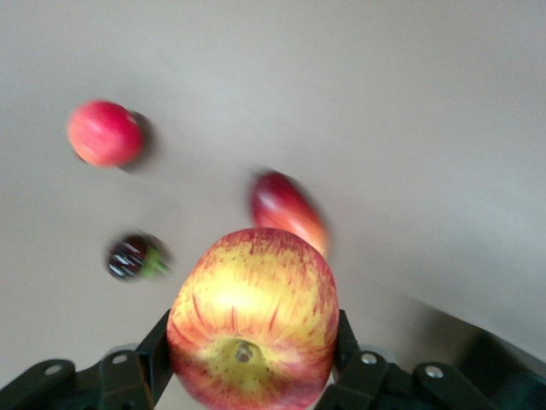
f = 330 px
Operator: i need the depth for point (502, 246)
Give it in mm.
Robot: Around 371 millimeters
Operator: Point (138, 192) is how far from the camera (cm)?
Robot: Around 44.8 centimeters
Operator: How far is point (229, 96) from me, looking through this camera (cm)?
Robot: Around 40.6 centimeters
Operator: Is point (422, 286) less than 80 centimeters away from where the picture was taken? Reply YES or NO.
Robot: YES
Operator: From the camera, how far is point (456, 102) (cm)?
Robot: Around 36.1 centimeters
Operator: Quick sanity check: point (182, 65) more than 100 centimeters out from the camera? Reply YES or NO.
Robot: NO
